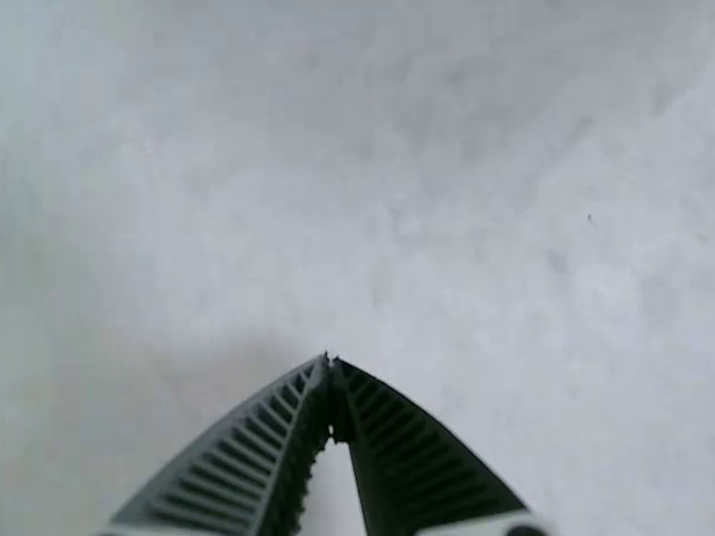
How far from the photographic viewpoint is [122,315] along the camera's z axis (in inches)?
5.98

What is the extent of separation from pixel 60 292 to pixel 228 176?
60mm

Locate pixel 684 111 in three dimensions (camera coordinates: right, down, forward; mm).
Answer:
(94, -45, 152)

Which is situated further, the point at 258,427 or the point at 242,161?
the point at 242,161

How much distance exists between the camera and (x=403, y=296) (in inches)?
5.77

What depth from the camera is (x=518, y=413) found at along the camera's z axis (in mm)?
138

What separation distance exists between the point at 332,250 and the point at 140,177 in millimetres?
64

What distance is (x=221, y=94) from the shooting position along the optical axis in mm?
165

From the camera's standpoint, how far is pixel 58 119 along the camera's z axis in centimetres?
16.8

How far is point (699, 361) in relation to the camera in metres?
0.14

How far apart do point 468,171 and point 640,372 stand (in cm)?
7.1

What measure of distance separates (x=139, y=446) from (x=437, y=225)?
0.10 meters

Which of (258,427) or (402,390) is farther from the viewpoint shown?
(402,390)

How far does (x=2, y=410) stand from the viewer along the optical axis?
148 millimetres

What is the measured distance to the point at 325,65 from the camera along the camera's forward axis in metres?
0.16

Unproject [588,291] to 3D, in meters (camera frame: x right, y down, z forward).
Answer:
(0.063, 0.006, 0.143)

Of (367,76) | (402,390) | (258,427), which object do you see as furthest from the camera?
(367,76)

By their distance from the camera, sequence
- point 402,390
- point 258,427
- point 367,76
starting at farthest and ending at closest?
point 367,76 → point 402,390 → point 258,427

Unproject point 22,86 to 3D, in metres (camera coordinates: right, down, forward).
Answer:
(-0.109, -0.059, 0.171)

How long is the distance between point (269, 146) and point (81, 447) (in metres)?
0.10

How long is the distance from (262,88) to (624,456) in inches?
5.76

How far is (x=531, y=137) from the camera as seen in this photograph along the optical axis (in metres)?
0.15

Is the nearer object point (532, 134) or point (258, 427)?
point (258, 427)
